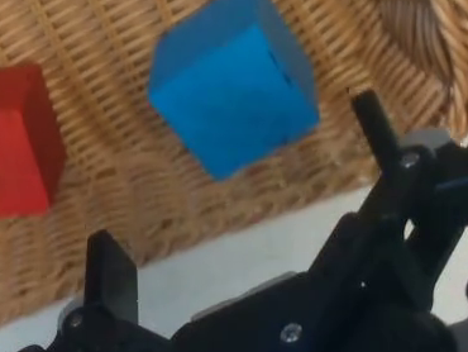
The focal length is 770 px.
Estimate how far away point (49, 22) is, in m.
0.338
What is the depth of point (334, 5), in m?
0.323
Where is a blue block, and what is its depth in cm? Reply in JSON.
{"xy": [232, 82], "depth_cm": 28.7}
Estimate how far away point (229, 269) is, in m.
0.423
